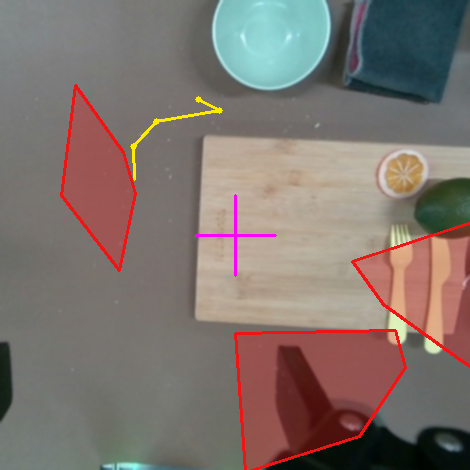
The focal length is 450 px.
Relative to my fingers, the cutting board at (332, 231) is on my right.
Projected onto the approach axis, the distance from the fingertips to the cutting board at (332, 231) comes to thirty-seven centimetres.
